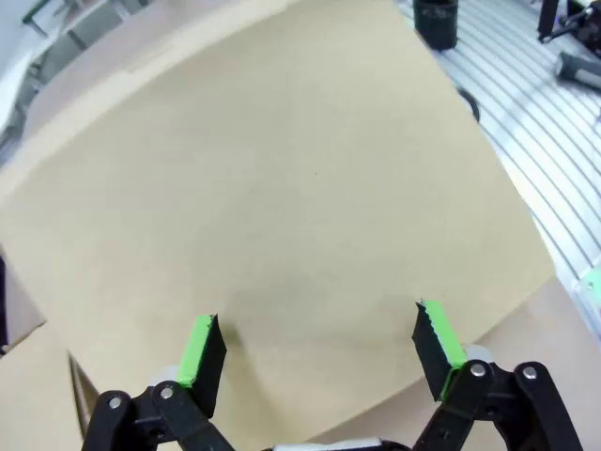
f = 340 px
Operator: how far the point at column 570, row 208 from the point at column 584, row 164
Give it in m.
Robot: about 0.088 metres
Operator: Depth estimate for the point at column 69, row 353, please. Give it in m.
Robot: about 0.194 metres
Operator: Please tell me whether the point at column 570, row 208 or the point at column 407, row 425 is farther from the camera.
Robot: the point at column 570, row 208
Operator: What depth would a depth sensor at the camera report for the point at column 353, row 423? Give it in m.
Robot: about 0.216 metres
Operator: How far is the point at column 353, row 423 from the point at column 523, row 131? Give it in m.
Robot: about 0.455 metres
Operator: the depth at the point at column 584, row 164? Give it in m.
Robot: about 0.368 metres
Operator: Estimate how far from the lens the point at column 523, row 131 is. Give it in m.
Robot: about 0.414 metres
Operator: If you measured straight from the point at column 407, row 425 to the point at column 557, row 258 with a ruler, what would you get? Give it in m.
Robot: about 0.293 metres
